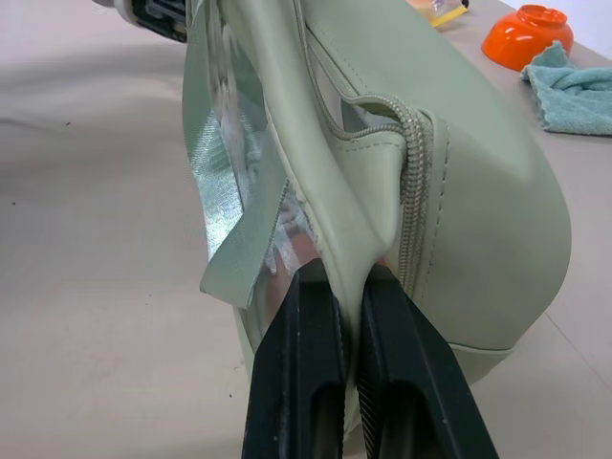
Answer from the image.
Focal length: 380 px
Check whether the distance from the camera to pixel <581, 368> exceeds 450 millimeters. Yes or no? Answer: No
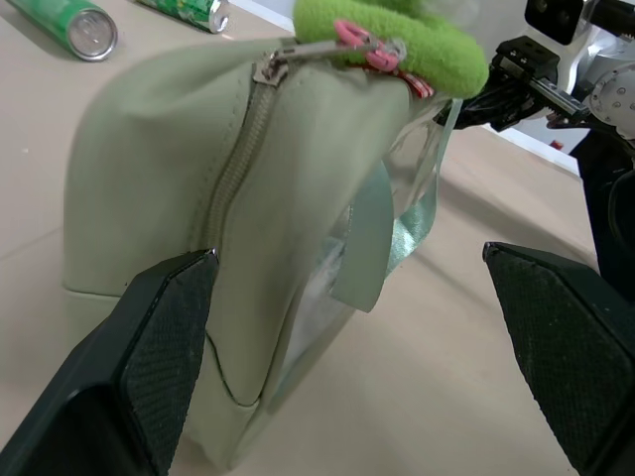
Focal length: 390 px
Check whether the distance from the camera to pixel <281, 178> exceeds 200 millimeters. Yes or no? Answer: No
